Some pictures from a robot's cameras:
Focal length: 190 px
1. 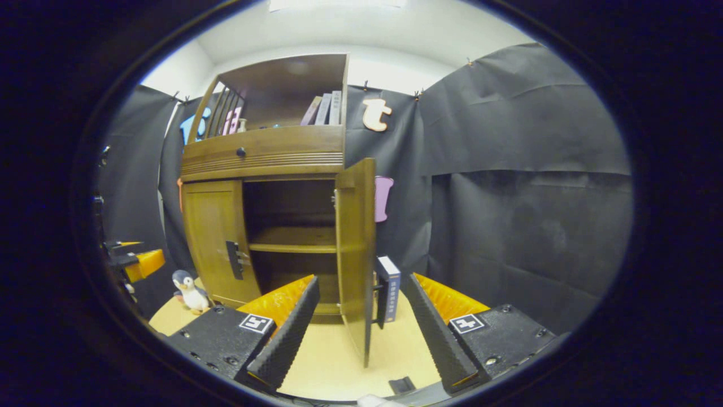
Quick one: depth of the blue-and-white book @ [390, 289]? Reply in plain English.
Depth: 526 mm.
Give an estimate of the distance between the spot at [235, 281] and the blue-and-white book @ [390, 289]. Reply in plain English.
The distance is about 517 mm.
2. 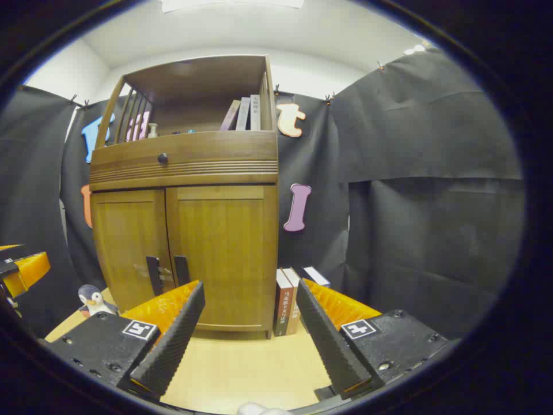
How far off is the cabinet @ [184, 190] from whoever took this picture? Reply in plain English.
It's roughly 401 mm from the lens.
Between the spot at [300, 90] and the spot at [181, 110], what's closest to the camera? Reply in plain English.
The nearer one is the spot at [181, 110].
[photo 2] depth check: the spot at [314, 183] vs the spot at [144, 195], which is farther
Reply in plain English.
The spot at [314, 183] is more distant.
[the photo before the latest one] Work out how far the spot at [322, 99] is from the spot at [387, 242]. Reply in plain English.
Roughly 993 mm in a straight line.
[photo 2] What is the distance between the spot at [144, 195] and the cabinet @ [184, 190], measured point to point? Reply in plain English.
Around 117 mm, point to point.
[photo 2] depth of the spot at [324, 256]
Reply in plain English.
Roughly 1155 mm.
